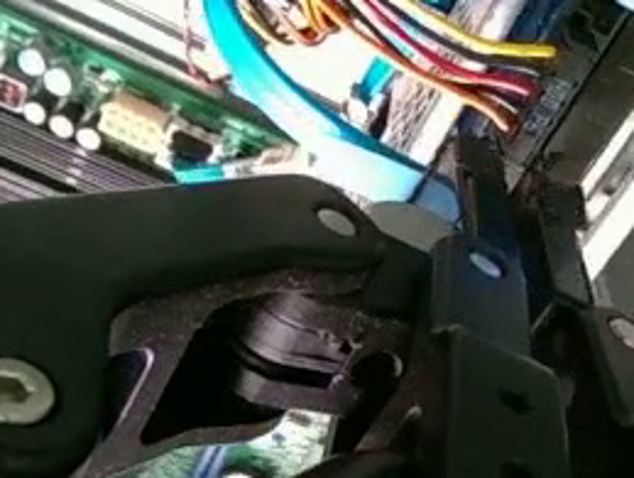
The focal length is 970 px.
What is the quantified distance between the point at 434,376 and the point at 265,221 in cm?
2.6

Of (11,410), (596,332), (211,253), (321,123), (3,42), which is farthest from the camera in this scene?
(3,42)

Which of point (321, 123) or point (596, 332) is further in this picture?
point (321, 123)

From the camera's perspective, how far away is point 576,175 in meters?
0.179

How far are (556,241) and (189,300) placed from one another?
0.067m

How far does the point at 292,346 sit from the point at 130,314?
2.7cm

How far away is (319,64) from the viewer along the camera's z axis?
1.078 ft

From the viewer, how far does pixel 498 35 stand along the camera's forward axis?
171mm

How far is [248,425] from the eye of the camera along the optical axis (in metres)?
0.111

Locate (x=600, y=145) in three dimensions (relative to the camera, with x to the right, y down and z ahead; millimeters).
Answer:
(52, -17, 175)

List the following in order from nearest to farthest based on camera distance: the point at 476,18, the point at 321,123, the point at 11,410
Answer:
the point at 11,410 → the point at 321,123 → the point at 476,18

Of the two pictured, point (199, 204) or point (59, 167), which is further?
point (59, 167)

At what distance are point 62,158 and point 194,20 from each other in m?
0.066

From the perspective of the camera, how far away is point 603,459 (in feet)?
0.342

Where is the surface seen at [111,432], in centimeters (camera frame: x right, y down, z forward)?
(-2.0, 1.9, 9.6)

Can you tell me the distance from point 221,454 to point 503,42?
294 mm

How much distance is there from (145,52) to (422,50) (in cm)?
18.9

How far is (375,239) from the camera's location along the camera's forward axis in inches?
4.55

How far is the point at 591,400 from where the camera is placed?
0.112m

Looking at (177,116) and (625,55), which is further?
(177,116)

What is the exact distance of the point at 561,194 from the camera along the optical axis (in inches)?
6.08

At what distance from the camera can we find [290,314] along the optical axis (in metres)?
0.109

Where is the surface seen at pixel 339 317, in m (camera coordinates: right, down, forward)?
(0.003, 0.009, 0.110)
